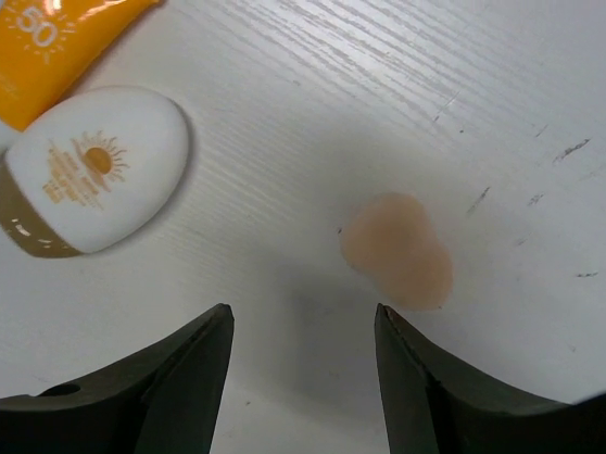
In the camera image, which way should you move to go from the round pale puff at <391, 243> toward the white oval bottle at <89, 173>, right or left?
[A] right
[B] left
B
A cursor meant for the round pale puff was placed on the white oval bottle at <89, 173> by mistake. Which direction, as seen in this photo, corrects it: left or right?
[A] right
[B] left
A
With image rows numbered from the top starting at zero, is the row number of the white oval bottle at <89, 173> larger than that of the round pale puff?
[A] yes
[B] no
B
Would placing the round pale puff require more free space than placing the white oval bottle at <89, 173>?
[A] no
[B] yes
A
Suppose a life-size photo of the white oval bottle at <89, 173> is scaled to the real-world size of the round pale puff. Does it get reduced?
[A] no
[B] yes
B
Does the left side of the frame lie nearer to the orange tube than the right side does?
[A] yes
[B] no
A
